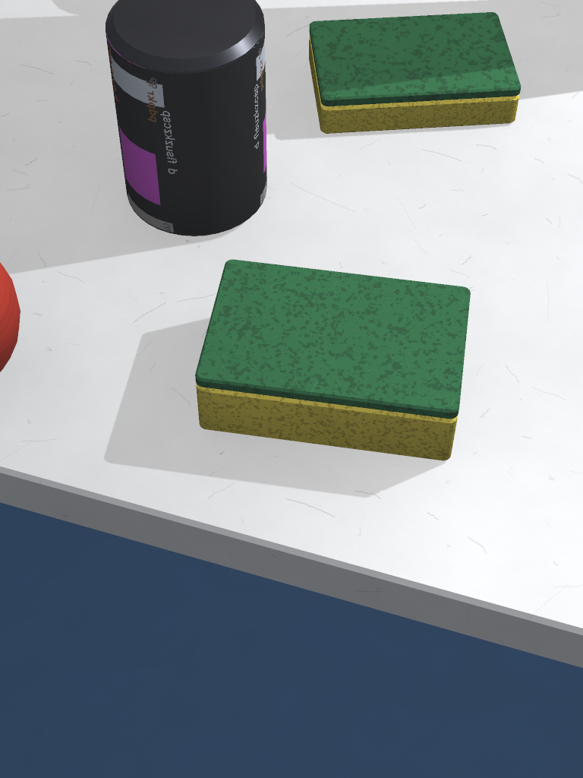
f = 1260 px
Please tell me the depth of pixel (176,110) as seen from the camera. approximately 58.1 centimeters
Report the depth value at the can at (190,110). approximately 58.1 centimeters
I'd like to know the distance between the sponge at (334,359) and the can at (190,110). approximately 13.7 centimeters
Please tell me the depth of the sponge at (334,359) as seen from the camera. approximately 54.9 centimeters
How far is pixel (326,390) from me, looking through this camera? approximately 53.8 centimeters
Pixel (178,184) vs pixel (354,712): is the first one nearer the camera? (Y/N) Y
